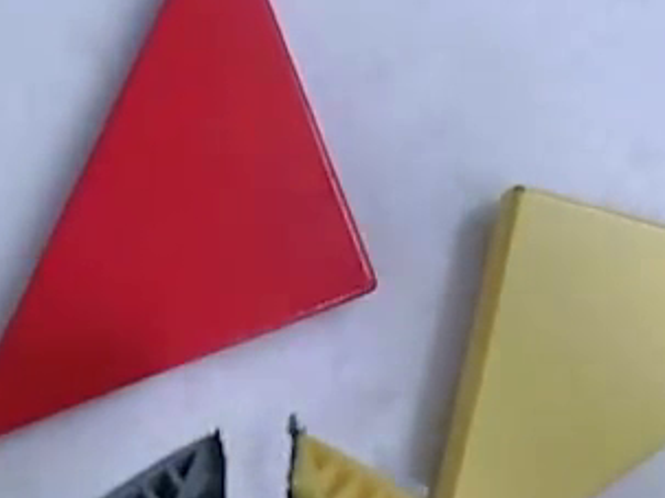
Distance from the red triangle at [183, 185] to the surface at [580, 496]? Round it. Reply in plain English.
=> Roughly 3 inches.
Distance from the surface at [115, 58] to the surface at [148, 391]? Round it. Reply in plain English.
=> Roughly 2 inches.
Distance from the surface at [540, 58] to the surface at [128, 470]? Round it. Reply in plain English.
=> Roughly 4 inches.
